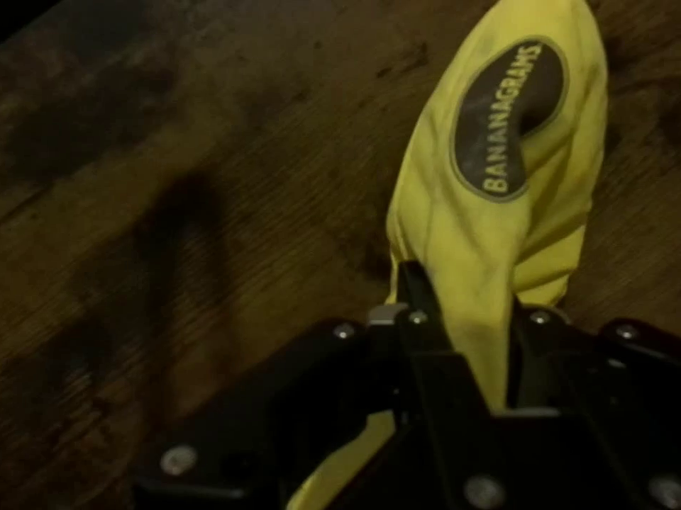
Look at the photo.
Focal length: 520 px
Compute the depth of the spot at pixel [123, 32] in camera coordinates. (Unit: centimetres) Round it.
19 centimetres

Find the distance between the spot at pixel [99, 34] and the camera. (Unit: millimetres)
192 millimetres

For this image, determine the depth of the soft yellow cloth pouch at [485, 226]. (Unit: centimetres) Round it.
14 centimetres

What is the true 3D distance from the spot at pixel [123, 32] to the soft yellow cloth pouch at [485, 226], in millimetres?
149 millimetres

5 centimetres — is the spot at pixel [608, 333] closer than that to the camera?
No

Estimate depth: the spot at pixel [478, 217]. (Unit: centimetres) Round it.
14 centimetres

